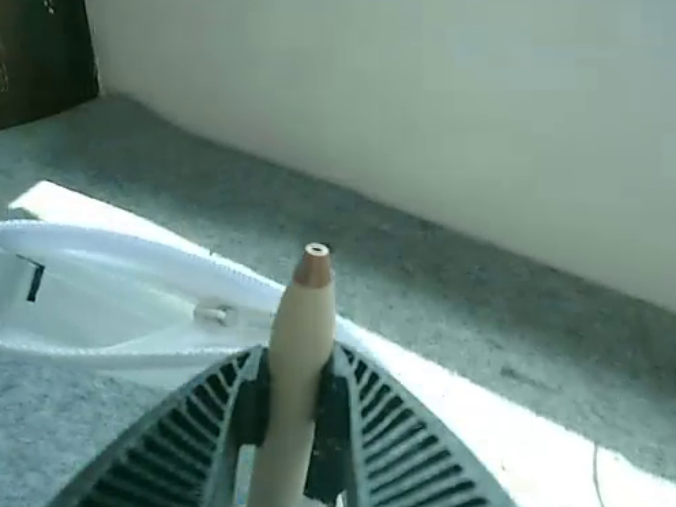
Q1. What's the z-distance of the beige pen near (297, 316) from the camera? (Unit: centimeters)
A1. 11.8 cm, roughly.

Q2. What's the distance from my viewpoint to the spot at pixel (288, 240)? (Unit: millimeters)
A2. Depth: 511 mm.

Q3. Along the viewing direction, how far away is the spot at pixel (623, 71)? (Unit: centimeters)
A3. 39.6 cm or so.

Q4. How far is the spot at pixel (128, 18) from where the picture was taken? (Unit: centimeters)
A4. About 63.6 cm.

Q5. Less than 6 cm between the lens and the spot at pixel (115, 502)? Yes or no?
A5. no

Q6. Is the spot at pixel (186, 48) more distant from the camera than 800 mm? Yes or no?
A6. no

